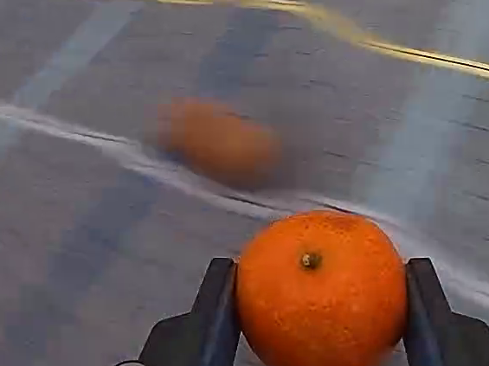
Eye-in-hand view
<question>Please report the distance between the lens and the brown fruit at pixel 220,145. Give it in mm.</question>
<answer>191 millimetres</answer>
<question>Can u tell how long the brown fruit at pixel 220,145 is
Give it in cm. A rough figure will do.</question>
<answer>5 centimetres</answer>
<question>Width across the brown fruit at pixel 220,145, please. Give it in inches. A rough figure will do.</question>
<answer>1 inch</answer>
